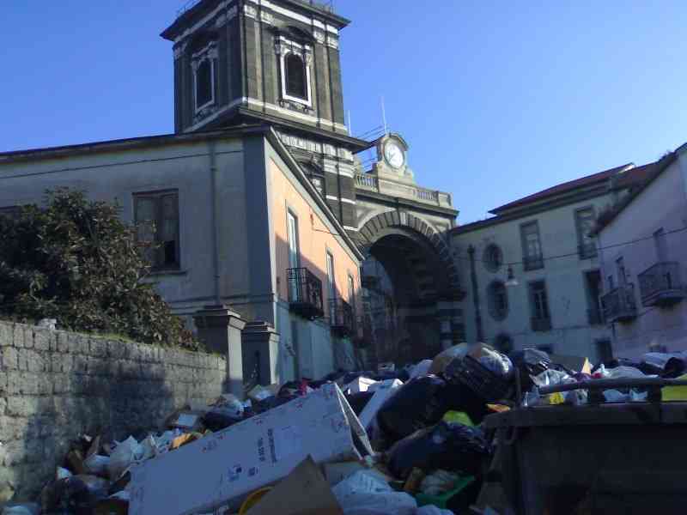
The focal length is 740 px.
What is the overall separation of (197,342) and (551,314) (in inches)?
1182

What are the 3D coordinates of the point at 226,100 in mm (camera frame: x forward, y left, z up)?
(31438, 4972, 6647)

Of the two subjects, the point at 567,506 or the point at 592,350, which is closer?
the point at 567,506

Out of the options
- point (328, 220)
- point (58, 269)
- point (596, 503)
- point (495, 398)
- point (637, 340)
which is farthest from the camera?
point (637, 340)

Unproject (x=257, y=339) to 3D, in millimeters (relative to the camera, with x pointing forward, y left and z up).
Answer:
(12852, 1496, -1422)

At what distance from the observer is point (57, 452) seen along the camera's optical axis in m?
6.30

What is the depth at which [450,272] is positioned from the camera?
4034 cm

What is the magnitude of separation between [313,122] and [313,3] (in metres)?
6.34

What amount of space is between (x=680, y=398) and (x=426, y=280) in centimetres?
3760

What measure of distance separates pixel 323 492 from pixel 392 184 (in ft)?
116

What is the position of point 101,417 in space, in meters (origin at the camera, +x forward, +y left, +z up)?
(7.03, 2.29, -1.52)

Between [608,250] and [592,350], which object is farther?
[592,350]

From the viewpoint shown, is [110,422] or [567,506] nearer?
[567,506]

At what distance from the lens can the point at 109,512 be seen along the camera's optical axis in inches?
208

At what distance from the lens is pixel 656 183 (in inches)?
907

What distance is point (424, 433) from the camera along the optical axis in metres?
5.18

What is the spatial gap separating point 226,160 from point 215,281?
2632mm

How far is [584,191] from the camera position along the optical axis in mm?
36375

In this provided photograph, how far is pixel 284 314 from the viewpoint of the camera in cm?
1662

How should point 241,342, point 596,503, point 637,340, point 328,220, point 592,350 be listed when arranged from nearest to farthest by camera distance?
point 596,503 → point 241,342 → point 328,220 → point 637,340 → point 592,350

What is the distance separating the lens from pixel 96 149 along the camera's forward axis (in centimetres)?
1622

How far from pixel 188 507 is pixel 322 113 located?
95.2ft

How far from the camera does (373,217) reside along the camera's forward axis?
121ft
